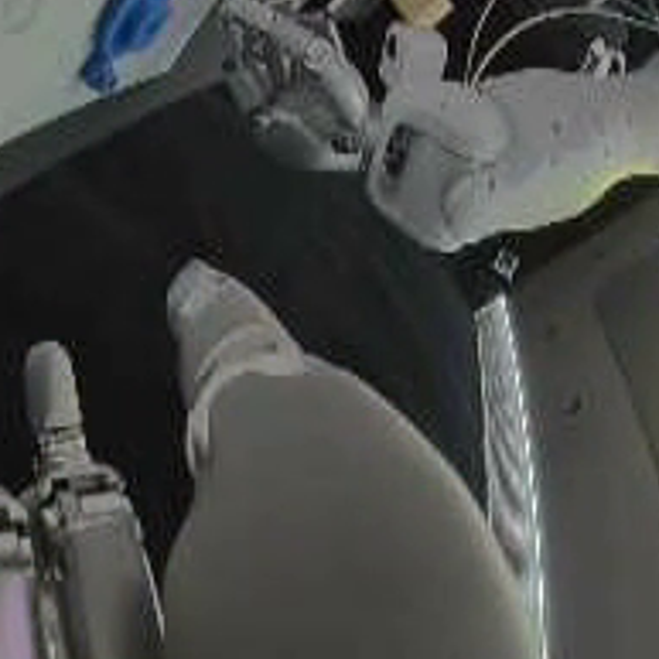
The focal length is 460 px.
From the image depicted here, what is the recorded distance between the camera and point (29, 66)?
0.660 ft

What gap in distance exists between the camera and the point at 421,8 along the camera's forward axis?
1.890 metres

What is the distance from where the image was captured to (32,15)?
0.175 metres

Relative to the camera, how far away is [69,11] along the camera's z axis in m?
0.203

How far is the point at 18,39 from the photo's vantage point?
0.177 meters

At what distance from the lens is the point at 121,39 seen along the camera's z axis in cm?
25.2

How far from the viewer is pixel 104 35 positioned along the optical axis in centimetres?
23.9
